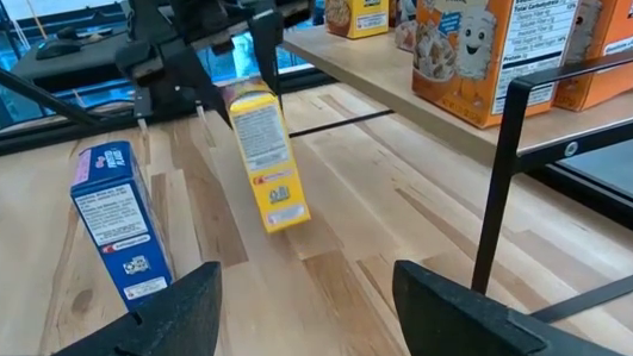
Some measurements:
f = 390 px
**Distance and direction, both horizontal and vertical, from the gripper's aim to the orange cereal box near (610,31)? Tell me briefly.**
149 mm to the right and 71 mm up.

**Along the approach axis only, how far from the fingertips to the orange cereal box near (610,31)? Tell me briefly.**
About 106 mm along the axis.

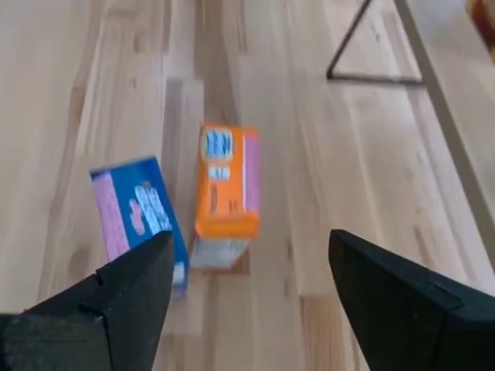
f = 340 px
**Along the approach axis only, how far from the fingertips to the blue cereal box near (136,211)? Tell me briefly.**
About 79 mm along the axis.

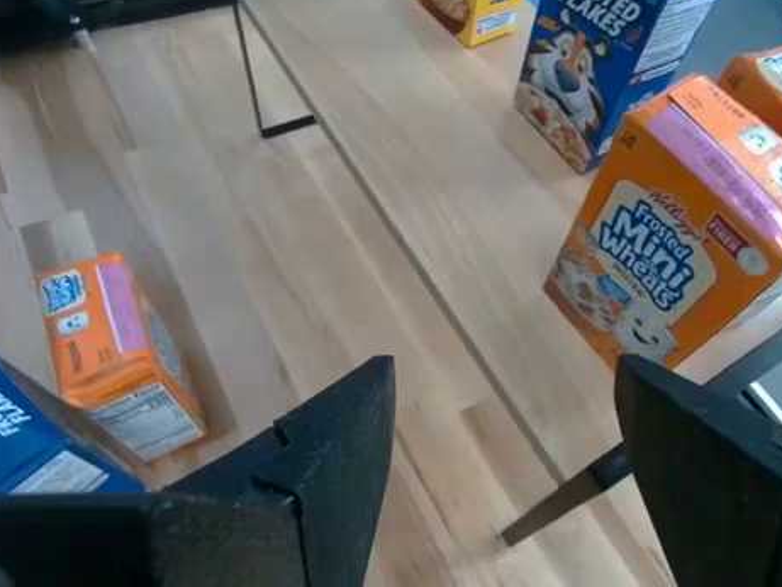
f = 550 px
**Along the approach axis only, how far from the fingertips to the blue cereal box near (616,24)? Tell me briefly.**
About 192 mm along the axis.

